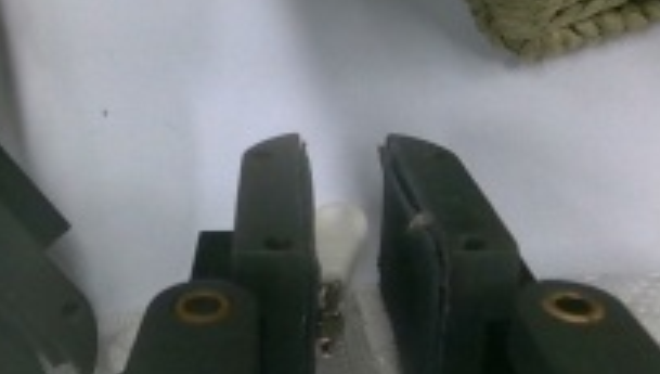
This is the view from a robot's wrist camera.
Operator: Tell me if the surface at (242, 294) is nearer to the camera than 10 centimeters. Format: JSON
Robot: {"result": true}
Operator: Work out how far the surface at (567, 323) is from the camera's viewpoint. I need it in cm. Format: JSON
Robot: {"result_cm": 6.7}
Operator: what is distance of the surface at (551, 167) to the camera
I need it in cm. Format: JSON
Robot: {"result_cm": 12.4}
Operator: What is the depth value of the surface at (186, 95), in cm? Format: JSON
Robot: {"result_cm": 13.7}
Operator: In terms of distance to the camera, which is greater: the surface at (638, 284) or the surface at (183, 30)? Format: JSON
Robot: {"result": "surface at (183, 30)"}
Operator: Camera distance of the surface at (73, 294), in cm? Format: JSON
Robot: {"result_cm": 10.3}
Operator: Could you tell me how far apart the surface at (242, 294) and the surface at (638, 284) really are, in cm? Format: JSON
Robot: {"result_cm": 7.3}
